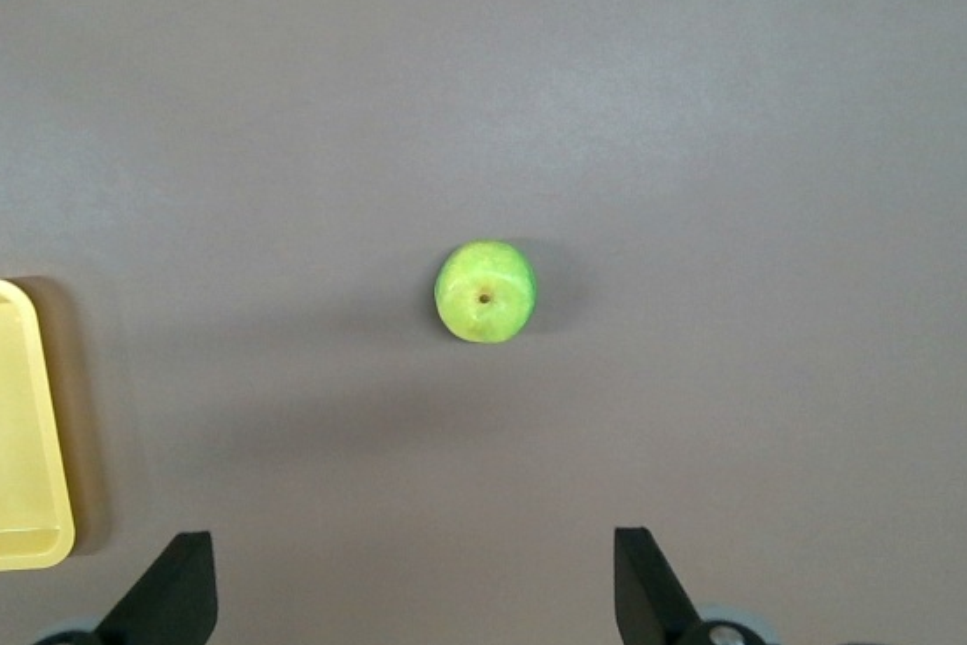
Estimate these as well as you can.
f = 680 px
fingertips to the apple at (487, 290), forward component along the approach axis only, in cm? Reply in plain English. Counting only the direction the gripper points, the apple at (487, 290) is ahead of the jaw tips by 35.3 centimeters.
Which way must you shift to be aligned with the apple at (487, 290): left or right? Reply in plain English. Relative to the gripper, the apple at (487, 290) is on the right.
